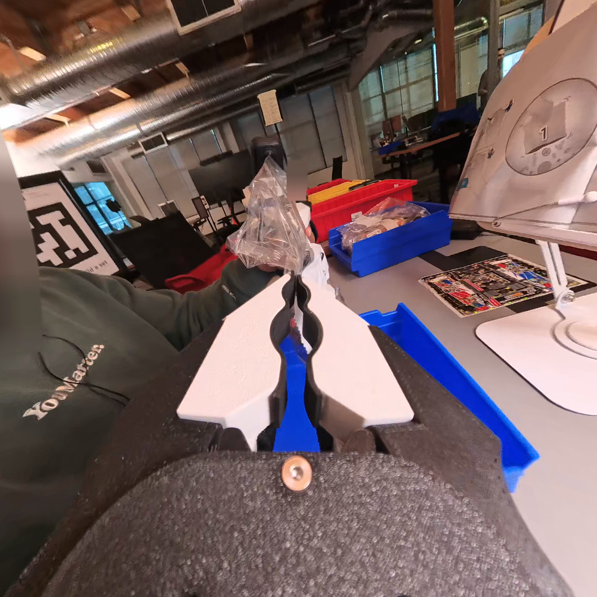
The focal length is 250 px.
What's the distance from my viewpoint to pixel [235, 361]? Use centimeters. 7.9
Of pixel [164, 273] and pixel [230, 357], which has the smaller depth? pixel [230, 357]
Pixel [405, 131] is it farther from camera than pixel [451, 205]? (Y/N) Y
